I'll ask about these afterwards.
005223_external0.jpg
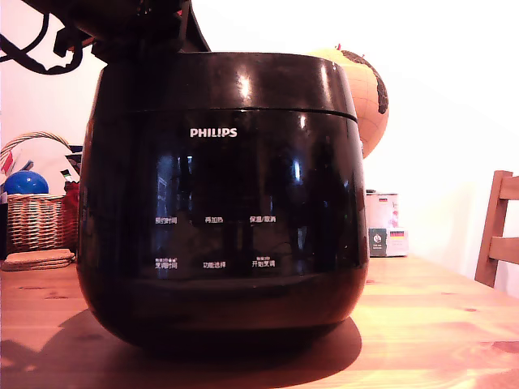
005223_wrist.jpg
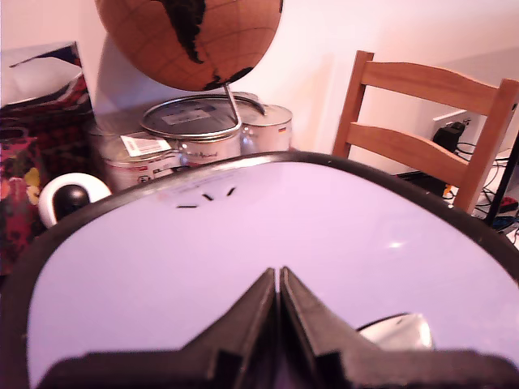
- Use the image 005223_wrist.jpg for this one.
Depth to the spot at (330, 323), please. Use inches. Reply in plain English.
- Somewhere near 3.5 inches.
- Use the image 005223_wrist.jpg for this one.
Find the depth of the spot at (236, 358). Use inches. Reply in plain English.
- The camera is 2.8 inches from the spot at (236, 358).
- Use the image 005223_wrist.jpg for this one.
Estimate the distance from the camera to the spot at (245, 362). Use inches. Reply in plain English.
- Roughly 3.0 inches.
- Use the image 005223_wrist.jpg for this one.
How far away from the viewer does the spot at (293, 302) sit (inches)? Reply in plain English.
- The depth is 4.0 inches.
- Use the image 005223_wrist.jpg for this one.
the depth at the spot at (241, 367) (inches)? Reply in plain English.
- The depth is 2.8 inches.
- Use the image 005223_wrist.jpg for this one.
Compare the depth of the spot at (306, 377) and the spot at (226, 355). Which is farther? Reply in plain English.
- The spot at (306, 377) is further.
